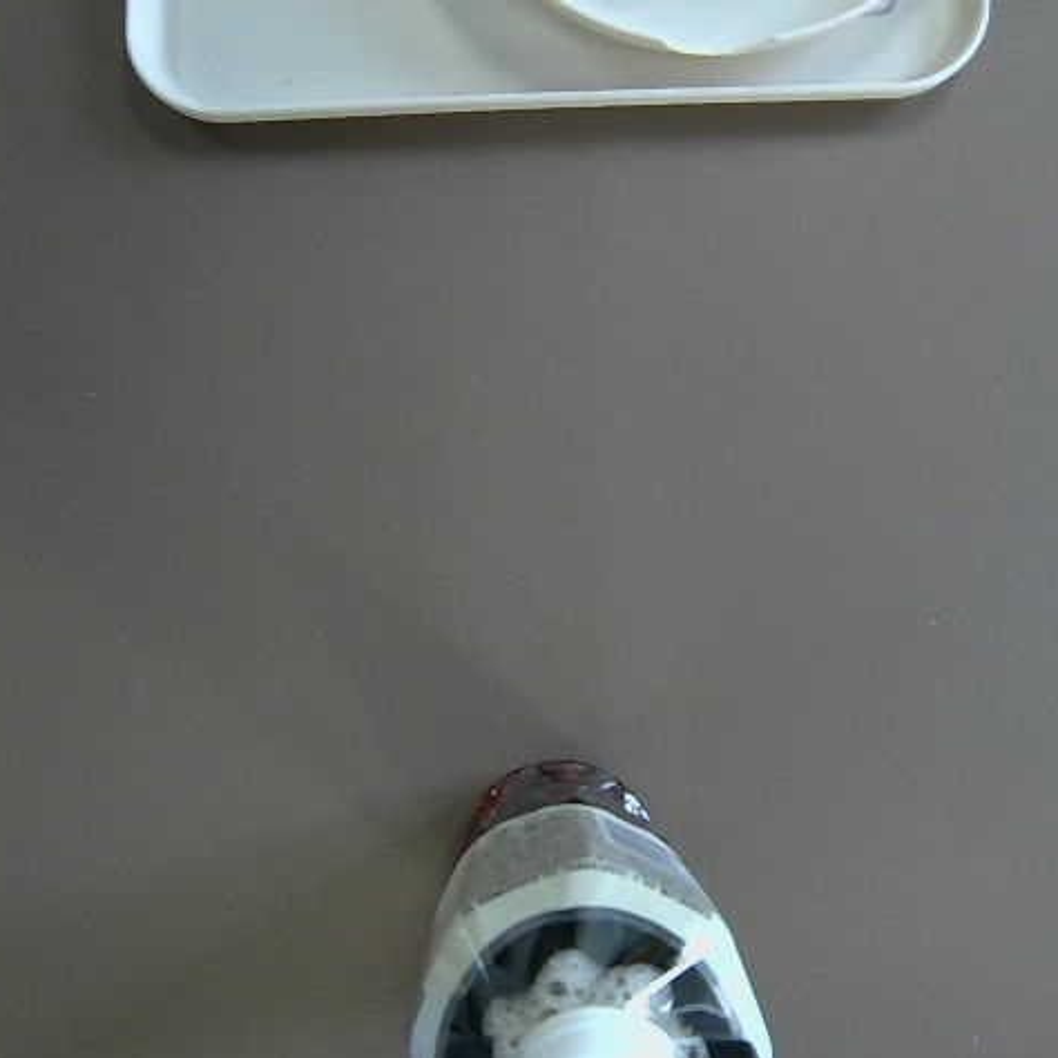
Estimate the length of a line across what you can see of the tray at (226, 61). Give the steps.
Actual span ≈ 29.4 cm
Edges: (132, 61), (965, 61)
Apparent span = 965 - 132 = 833 px
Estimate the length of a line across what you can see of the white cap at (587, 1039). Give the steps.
Actual span ≈ 2.4 cm
Edges: (523, 1039), (670, 1039)
Apparent span = 670 - 523 = 147 px
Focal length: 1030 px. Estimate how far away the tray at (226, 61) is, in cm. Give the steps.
Distance from the camera = focal length × actual span / apparent span = 1030 × 29.4 / 833 = 36.4 cm
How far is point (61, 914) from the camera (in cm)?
34.6
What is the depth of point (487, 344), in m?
0.364
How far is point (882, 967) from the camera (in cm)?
33.7
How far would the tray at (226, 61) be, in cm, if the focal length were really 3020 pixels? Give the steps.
Distance from the camera = focal length × actual span / apparent span = 3020 × 29.4 / 833 = 106.6 cm
